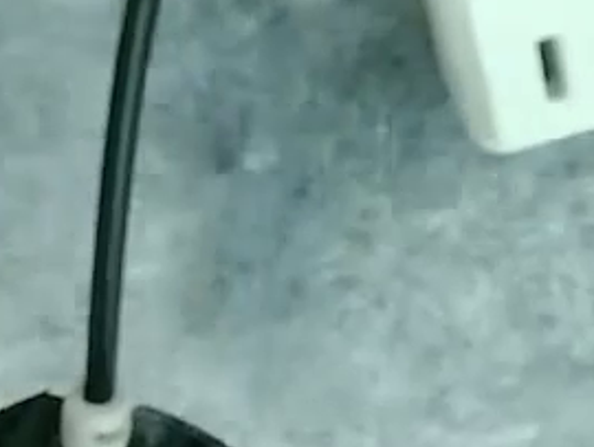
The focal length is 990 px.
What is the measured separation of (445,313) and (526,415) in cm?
2.2

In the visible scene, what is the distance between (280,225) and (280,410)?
3.3 centimetres

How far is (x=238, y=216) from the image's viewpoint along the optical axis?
14.0cm

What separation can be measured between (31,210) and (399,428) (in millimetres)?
66

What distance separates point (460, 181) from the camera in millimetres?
137

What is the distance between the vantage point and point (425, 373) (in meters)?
0.152

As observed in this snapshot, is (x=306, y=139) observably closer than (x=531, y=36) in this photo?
No

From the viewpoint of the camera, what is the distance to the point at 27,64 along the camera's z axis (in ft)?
0.427

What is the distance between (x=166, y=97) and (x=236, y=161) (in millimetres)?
13

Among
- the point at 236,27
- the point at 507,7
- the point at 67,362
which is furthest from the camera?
the point at 67,362

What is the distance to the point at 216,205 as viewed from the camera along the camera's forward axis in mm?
140

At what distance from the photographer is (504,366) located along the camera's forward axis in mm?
151

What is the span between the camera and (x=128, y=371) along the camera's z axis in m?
0.154

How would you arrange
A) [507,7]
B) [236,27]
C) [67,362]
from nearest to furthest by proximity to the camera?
[507,7], [236,27], [67,362]

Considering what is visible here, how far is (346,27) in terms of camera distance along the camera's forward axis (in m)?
0.127

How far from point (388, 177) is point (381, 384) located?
35 millimetres

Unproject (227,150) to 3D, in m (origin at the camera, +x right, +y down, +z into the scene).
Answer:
(-0.009, -0.010, 0.136)

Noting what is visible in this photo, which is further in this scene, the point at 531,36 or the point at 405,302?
the point at 405,302

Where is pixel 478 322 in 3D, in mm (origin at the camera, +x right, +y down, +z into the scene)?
(26, 14, 147)

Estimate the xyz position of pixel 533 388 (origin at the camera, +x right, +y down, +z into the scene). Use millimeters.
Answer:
(35, 25, 152)

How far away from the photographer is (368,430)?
157 millimetres

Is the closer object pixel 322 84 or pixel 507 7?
pixel 507 7
